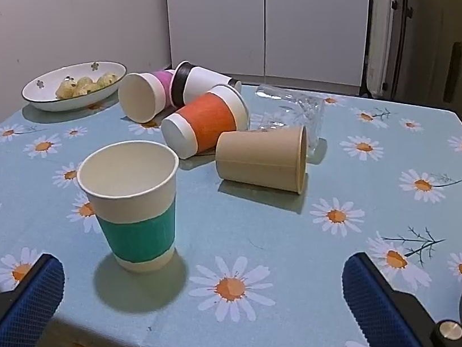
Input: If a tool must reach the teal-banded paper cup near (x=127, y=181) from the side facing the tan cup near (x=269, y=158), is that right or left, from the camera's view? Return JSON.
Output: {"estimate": "right"}
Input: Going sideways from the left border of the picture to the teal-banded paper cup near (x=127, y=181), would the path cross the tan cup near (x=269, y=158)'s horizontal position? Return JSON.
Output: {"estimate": "no"}
